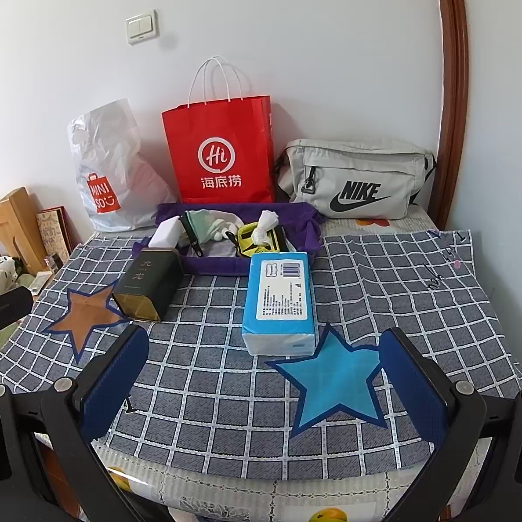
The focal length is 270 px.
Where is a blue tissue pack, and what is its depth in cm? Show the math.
Location: (281, 302)
Endpoints: (245, 303), (313, 303)
Size in pixels = 313 - 245 = 68 px
Real size: about 8.9 cm
Depth = focal length * real size / size in pixels = 270 * 8.9 / 68 = 35.3 cm
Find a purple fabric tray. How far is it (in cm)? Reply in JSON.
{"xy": [309, 219], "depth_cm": 54.8}
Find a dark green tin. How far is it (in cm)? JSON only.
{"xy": [147, 285], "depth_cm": 38.4}
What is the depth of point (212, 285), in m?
0.462
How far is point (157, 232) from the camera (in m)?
0.517
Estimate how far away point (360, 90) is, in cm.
55.9
